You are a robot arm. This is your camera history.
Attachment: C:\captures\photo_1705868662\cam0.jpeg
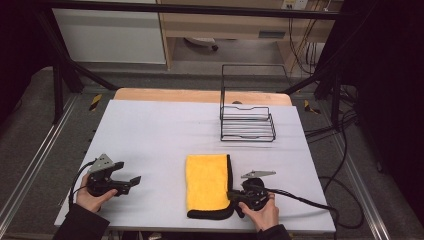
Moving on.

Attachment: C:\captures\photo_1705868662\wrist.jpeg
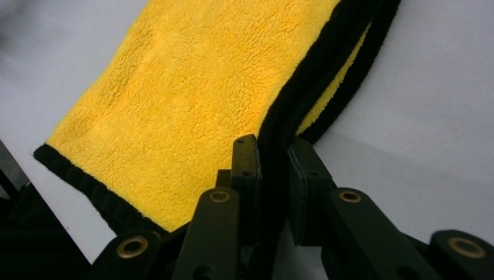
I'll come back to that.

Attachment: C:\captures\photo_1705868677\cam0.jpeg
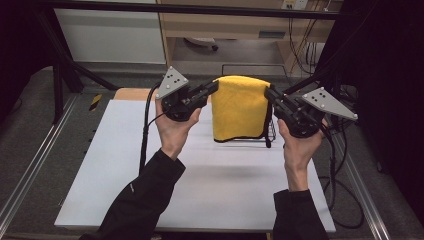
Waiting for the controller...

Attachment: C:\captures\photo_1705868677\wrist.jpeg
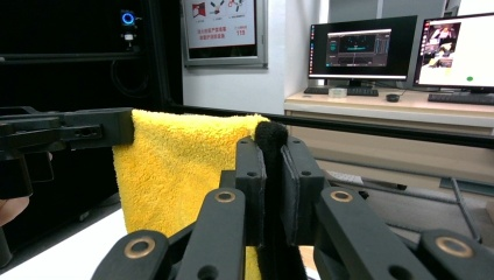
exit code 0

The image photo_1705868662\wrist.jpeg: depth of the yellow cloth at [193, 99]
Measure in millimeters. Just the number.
137
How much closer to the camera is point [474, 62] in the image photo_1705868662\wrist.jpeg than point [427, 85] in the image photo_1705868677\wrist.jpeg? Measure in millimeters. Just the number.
1335
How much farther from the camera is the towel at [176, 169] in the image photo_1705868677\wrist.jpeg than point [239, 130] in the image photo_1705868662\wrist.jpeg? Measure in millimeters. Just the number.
54
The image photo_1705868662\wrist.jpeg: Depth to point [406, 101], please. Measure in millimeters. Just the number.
110
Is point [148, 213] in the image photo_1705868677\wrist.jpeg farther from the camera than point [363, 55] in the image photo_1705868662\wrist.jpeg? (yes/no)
yes
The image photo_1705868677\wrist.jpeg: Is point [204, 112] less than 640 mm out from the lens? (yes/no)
no
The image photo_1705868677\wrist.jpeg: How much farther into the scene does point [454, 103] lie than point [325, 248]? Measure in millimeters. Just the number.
1155
